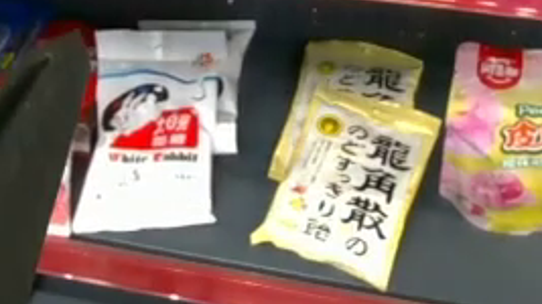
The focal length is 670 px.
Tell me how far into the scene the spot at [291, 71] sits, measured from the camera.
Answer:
~78.0 cm
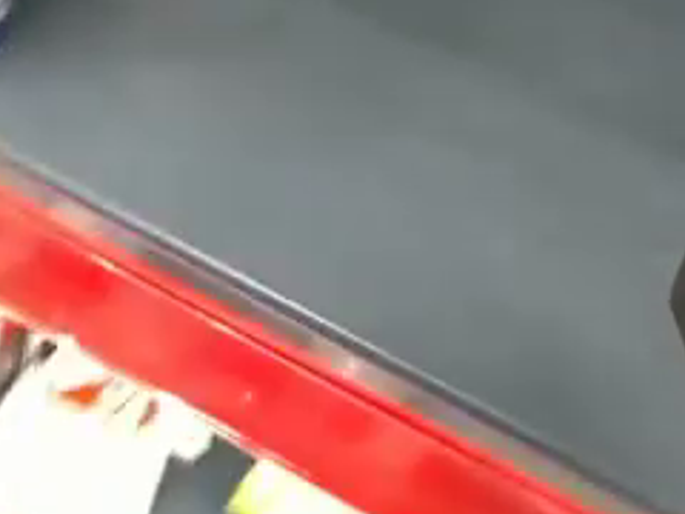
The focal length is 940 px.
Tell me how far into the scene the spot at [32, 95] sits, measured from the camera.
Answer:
~30.9 cm
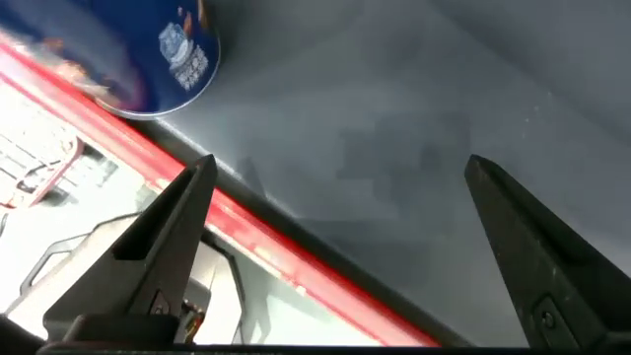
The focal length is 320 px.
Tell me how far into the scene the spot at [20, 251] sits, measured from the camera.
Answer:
~102.6 cm
